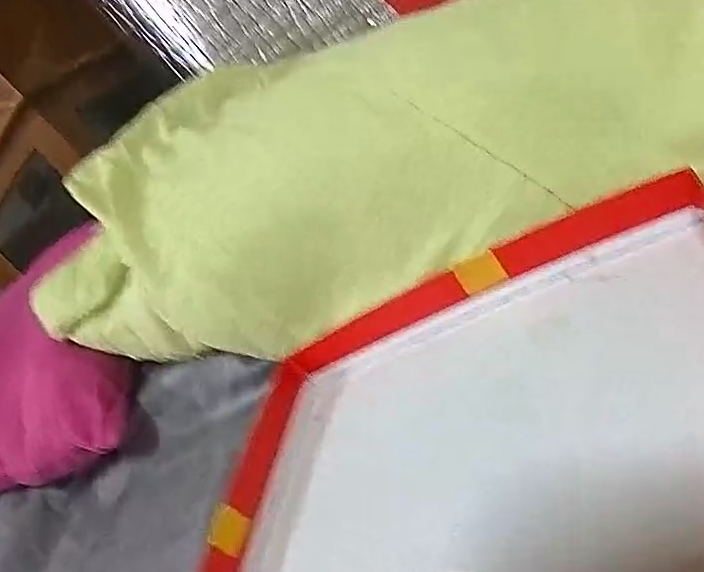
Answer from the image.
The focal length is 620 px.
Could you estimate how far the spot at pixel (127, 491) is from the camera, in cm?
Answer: about 53.9 centimetres
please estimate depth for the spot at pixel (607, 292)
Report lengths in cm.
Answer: about 26.9 centimetres
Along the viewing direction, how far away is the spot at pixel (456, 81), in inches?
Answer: about 12.5 inches
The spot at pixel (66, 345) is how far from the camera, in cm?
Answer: about 56.2 centimetres
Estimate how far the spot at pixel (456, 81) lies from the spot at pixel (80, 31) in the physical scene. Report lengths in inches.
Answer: about 36.4 inches
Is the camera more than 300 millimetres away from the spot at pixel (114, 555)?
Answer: yes
